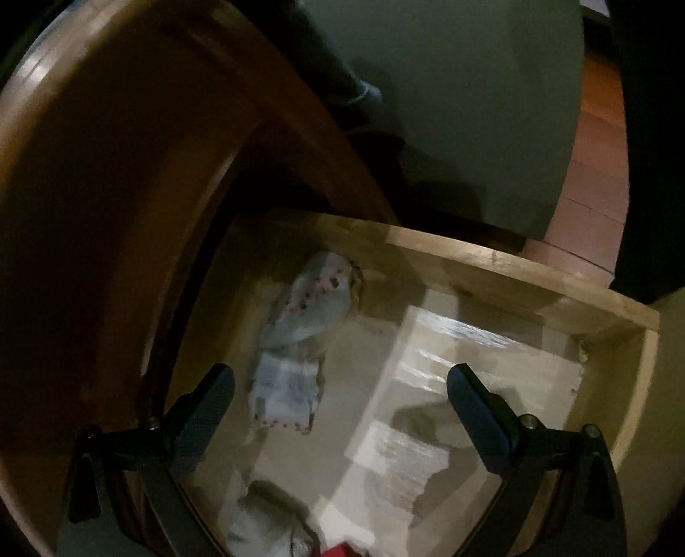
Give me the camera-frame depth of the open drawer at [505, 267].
The camera is 10.3 cm from the open drawer at [505, 267].

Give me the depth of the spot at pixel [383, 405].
The camera is 16.7 cm from the spot at pixel [383, 405].

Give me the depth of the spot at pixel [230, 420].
The camera is 22.7 cm from the spot at pixel [230, 420].

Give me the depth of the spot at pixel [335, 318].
The camera is 20.5 cm from the spot at pixel [335, 318].

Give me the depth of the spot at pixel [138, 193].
The camera is 6.3 cm from the spot at pixel [138, 193].

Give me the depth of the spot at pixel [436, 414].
The camera is 14.9 cm from the spot at pixel [436, 414].

